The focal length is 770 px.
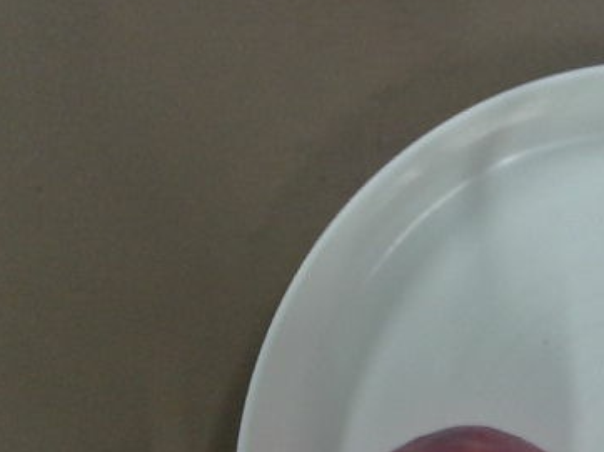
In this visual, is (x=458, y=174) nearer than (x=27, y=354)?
Yes

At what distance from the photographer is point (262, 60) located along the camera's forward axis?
19.5cm

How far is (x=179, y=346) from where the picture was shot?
0.630 feet

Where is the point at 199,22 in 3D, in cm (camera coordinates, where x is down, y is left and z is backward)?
(-5.1, 2.6, -19.8)

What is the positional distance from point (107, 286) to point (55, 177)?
0.030 metres

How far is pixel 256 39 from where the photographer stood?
0.195 meters

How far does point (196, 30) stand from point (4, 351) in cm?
9.1

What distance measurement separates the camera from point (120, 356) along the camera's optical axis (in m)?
0.194

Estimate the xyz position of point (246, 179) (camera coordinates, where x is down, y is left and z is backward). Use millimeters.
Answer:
(-12, 14, -193)

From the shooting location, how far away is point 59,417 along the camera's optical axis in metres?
0.195

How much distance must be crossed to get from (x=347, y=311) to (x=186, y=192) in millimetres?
52

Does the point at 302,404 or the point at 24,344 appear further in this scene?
the point at 24,344

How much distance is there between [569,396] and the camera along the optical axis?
0.567 feet

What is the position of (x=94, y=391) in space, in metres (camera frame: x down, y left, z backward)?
(0.039, 0.049, -0.194)

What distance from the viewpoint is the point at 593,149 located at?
173 mm

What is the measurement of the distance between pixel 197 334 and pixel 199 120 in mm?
52

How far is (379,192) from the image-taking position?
0.167m

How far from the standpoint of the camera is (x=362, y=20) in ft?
0.628

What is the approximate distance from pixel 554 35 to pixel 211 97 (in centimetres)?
8.7

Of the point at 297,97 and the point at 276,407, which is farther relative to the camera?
the point at 297,97

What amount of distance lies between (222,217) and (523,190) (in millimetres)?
73
